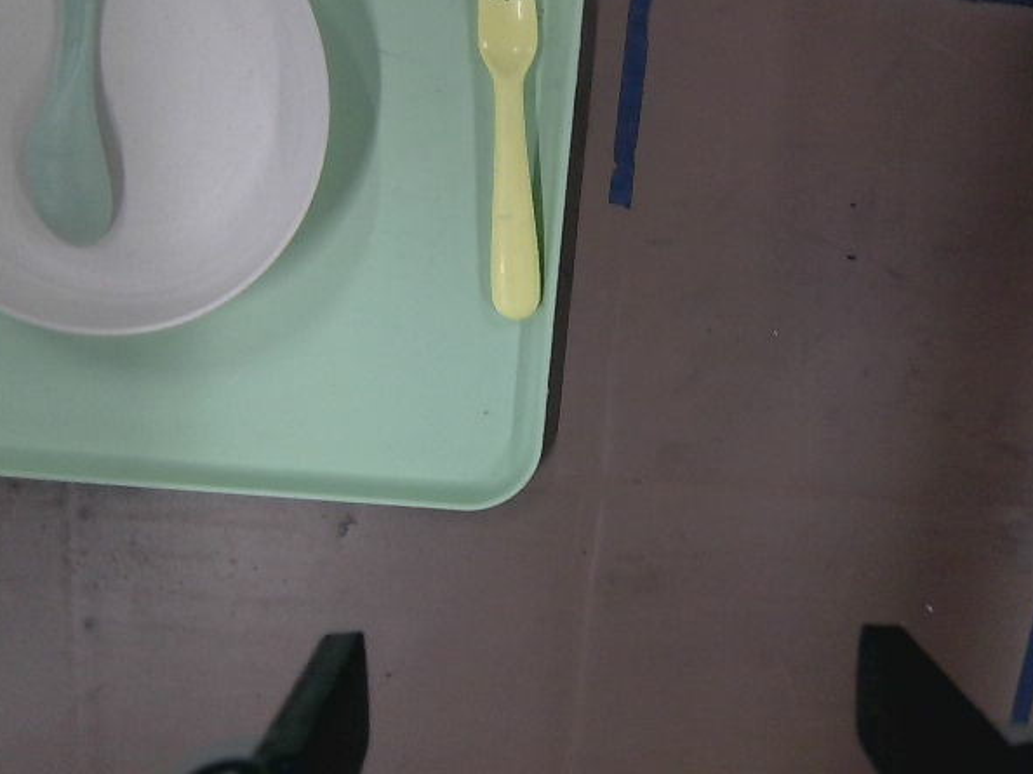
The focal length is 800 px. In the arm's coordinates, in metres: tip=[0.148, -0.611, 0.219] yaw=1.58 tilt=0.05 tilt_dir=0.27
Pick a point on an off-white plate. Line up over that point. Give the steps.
Off-white plate: at (209, 51)
Spot straight below the gripper: (569, 414)
Gap right in the picture ≈ -0.152 m
Gap up in the picture ≈ 0.163 m
Picture right, in the arm's axes = (cos(yaw), sin(yaw)) = (cos(1.58), sin(1.58)) = (-0.009, 1.000)
Picture up, in the arm's axes = (-sin(yaw), cos(yaw)) = (-1.000, -0.009)
Move = gap right * picture right + gap up * picture up = -0.152 * (-0.009, 1.000) + 0.163 * (-1.000, -0.009) = (-0.162, -0.153) m
Goal = tip + move = (0.148, -0.611) + (-0.162, -0.153) = (-0.014, -0.764) m
Length of the move = sqrt((-0.162)^2 + (-0.153)^2) = 0.223 m
Already lined up (within 0.02 m)? 0.223 >= 0.02, so no
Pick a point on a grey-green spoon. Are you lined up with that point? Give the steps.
Grey-green spoon: at (66, 155)
Spot straight below the gripper: (569, 414)
Gap right in the picture ≈ -0.213 m
Gap up in the picture ≈ 0.120 m
Picture right, in the arm's axes = (cos(yaw), sin(yaw)) = (cos(1.58), sin(1.58)) = (-0.009, 1.000)
Picture up, in the arm's axes = (-sin(yaw), cos(yaw)) = (-1.000, -0.009)
Move = gap right * picture right + gap up * picture up = -0.213 * (-0.009, 1.000) + 0.120 * (-1.000, -0.009) = (-0.118, -0.214) m
Goal = tip + move = (0.148, -0.611) + (-0.118, -0.214) = (0.030, -0.825) m
Length of the move = sqrt((-0.118)^2 + (-0.214)^2) = 0.244 m
Lined up (within 0.02 m)? 0.244 >= 0.02, so no
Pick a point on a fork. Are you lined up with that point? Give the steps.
Fork: at (506, 4)
Spot straight below the gripper: (569, 414)
Gap right in the picture ≈ -0.025 m
Gap up in the picture ≈ 0.180 m
Picture right, in the arm's axes = (cos(yaw), sin(yaw)) = (cos(1.58), sin(1.58)) = (-0.009, 1.000)
Picture up, in the arm's axes = (-sin(yaw), cos(yaw)) = (-1.000, -0.009)
Move = gap right * picture right + gap up * picture up = -0.025 * (-0.009, 1.000) + 0.180 * (-1.000, -0.009) = (-0.180, -0.027) m
Goal = tip + move = (0.148, -0.611) + (-0.180, -0.027) = (-0.032, -0.638) m
Length of the move = sqrt((-0.180)^2 + (-0.027)^2) = 0.182 m
Lined up (within 0.02 m)? 0.182 >= 0.02, so no
